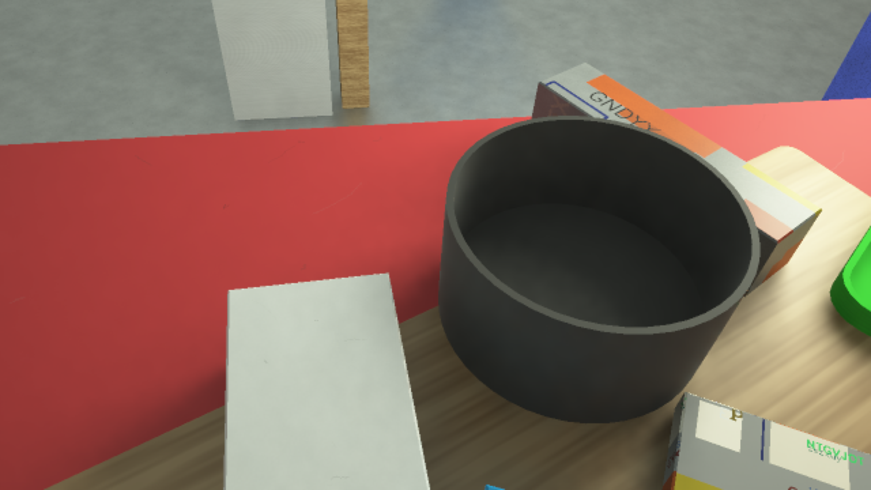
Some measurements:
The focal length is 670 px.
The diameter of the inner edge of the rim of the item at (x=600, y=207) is 11 cm.
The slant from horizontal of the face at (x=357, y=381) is 0°.
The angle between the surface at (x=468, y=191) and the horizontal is 90°.
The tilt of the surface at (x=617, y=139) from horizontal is 90°.
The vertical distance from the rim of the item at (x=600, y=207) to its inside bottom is 5 cm.
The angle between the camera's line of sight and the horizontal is 46°.
